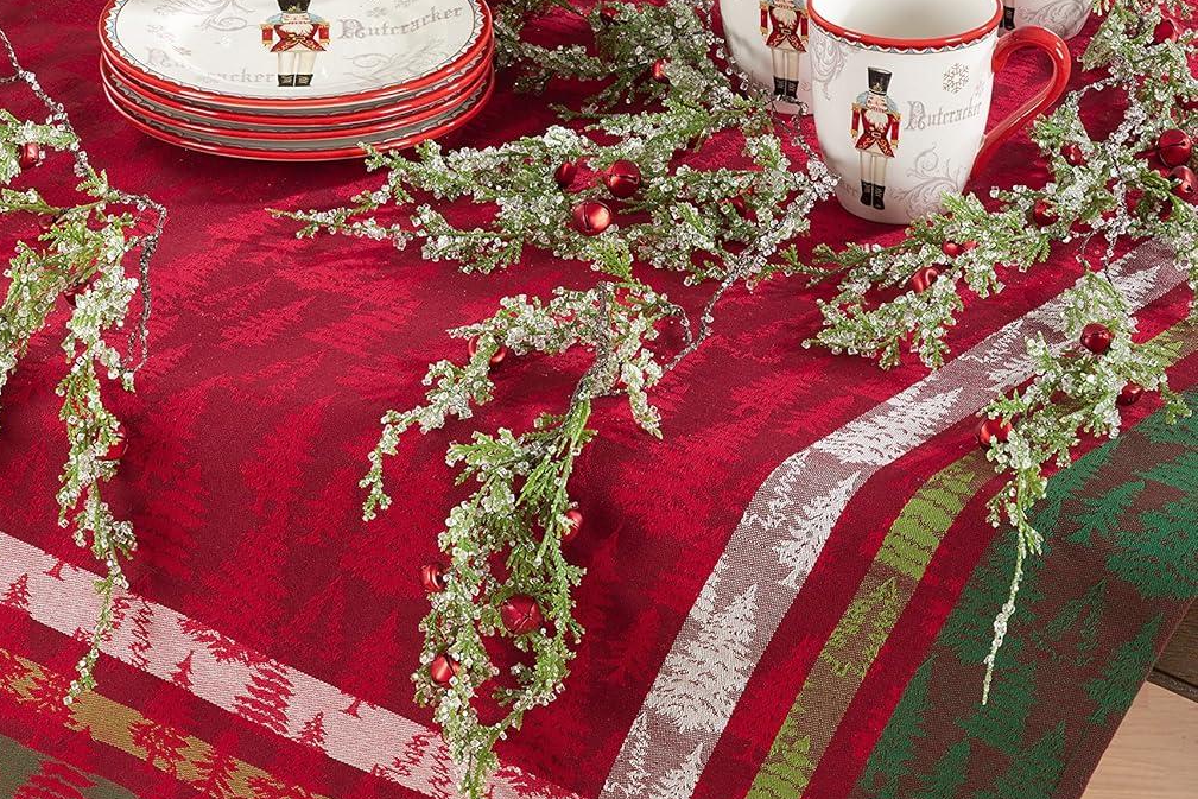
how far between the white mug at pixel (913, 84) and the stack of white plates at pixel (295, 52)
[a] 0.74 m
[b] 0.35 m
[b]
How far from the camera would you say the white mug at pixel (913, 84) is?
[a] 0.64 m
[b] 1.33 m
[b]
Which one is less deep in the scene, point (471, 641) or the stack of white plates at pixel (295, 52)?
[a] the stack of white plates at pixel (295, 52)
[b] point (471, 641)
[b]
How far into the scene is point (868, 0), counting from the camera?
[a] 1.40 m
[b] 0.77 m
[a]
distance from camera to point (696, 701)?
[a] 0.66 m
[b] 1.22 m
[b]
